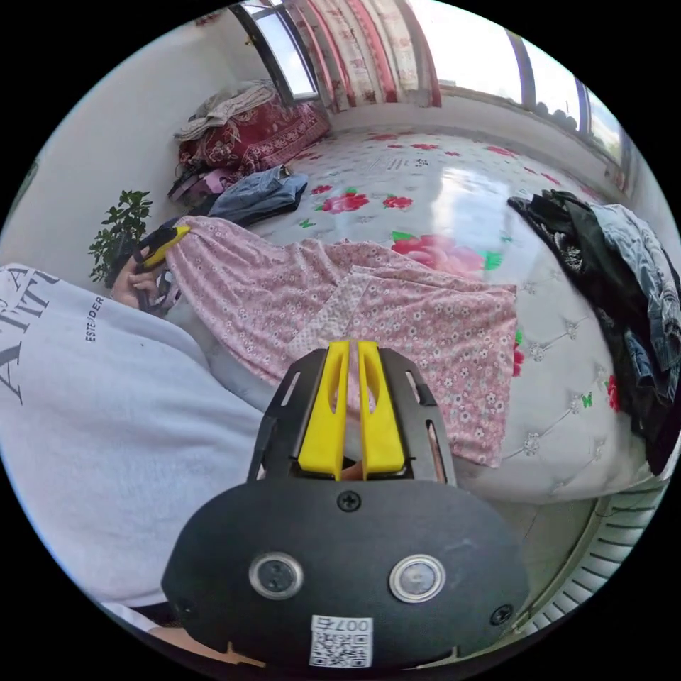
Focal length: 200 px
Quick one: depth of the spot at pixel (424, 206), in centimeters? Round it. approx. 43cm
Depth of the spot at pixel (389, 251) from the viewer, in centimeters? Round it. approx. 37cm
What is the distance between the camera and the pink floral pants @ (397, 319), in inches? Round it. approx. 12in
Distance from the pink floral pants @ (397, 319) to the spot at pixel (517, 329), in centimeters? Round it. approx. 21cm
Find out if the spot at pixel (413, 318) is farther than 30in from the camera nope
